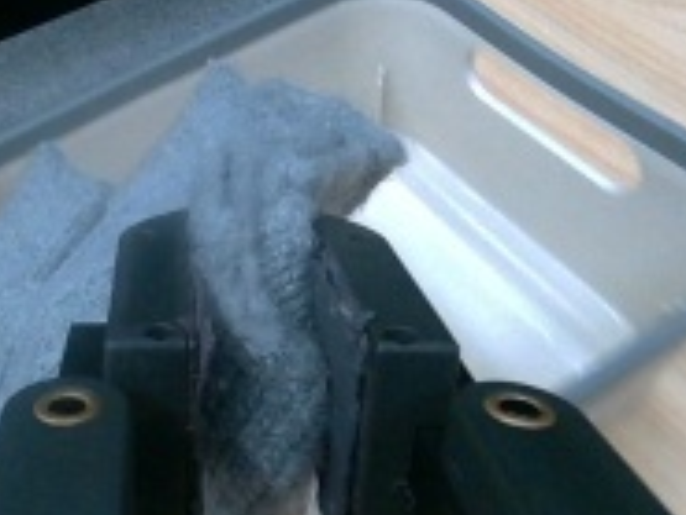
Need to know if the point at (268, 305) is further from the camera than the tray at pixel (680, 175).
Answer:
No.
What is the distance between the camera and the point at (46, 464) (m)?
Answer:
Around 0.061m.
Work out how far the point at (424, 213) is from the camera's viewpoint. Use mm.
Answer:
Around 374mm.
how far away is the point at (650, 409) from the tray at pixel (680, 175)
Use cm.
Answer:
Around 8.9cm.
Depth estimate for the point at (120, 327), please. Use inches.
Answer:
Around 3.0in.
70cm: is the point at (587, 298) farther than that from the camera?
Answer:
No.
